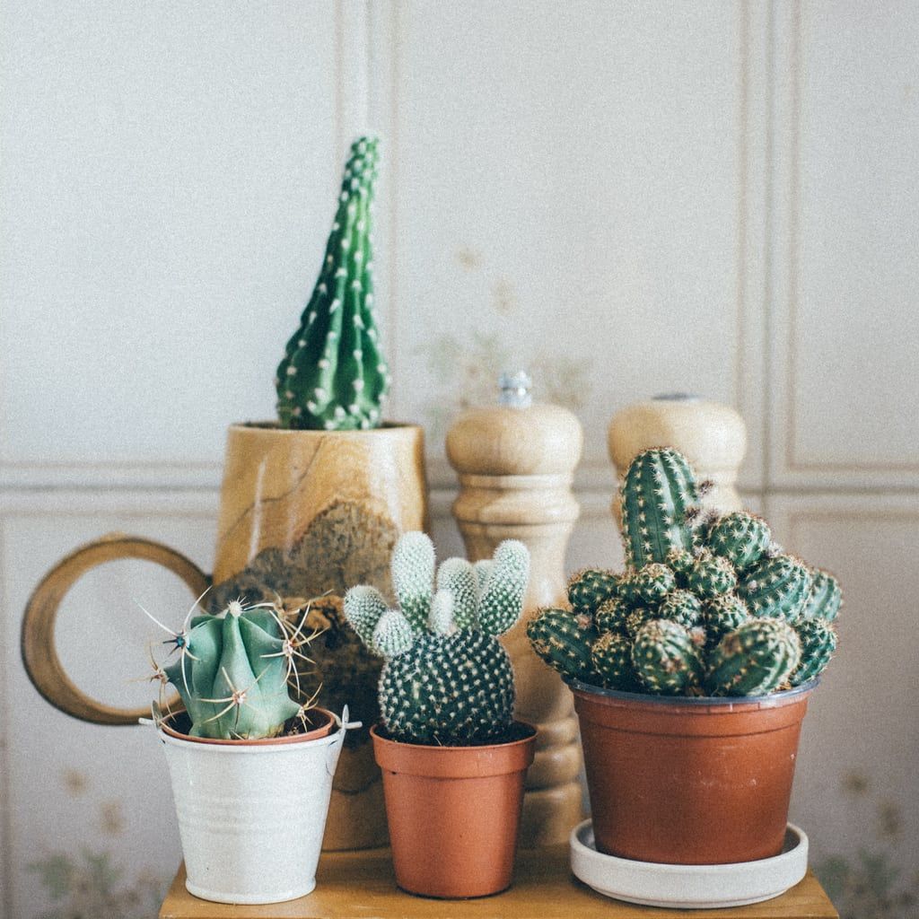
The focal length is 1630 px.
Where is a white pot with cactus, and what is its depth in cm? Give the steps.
Location: (247, 756)
Edge pixels: (233, 601), (258, 902)
Size in pixels = √((258 - 233)² + (902 - 601)²) = 302 px
Actual size ≈ 10.2 cm
Depth = focal length · actual size / size in pixels = 1630 · 10.2 / 302 = 55.1 cm
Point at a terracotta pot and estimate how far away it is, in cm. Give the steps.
Location: (690, 773)
Edge pixels: (587, 769), (793, 776)
Size in pixels = √((793 - 587)² + (776 - 769)²) = 206 px
Actual size ≈ 6.9 cm
Depth = focal length · actual size / size in pixels = 1630 · 6.9 / 206 = 54.6 cm
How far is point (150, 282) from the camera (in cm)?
69.3
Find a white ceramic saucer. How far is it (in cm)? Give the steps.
Location: (688, 875)
Edge pixels: (574, 873), (802, 877)
Size in pixels = √((802 - 574)² + (877 - 873)²) = 228 px
Actual size ≈ 7.7 cm
Depth = focal length · actual size / size in pixels = 1630 · 7.7 / 228 = 55.0 cm
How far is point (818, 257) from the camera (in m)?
0.693
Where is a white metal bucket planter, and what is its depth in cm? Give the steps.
Location: (253, 813)
Edge pixels: (205, 897), (345, 709)
Size in pixels = √((345 - 205)² + (897 - 709)²) = 234 px
Actual size ≈ 8.0 cm
Depth = focal length · actual size / size in pixels = 1630 · 8.0 / 234 = 55.7 cm
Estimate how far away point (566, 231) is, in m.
0.694
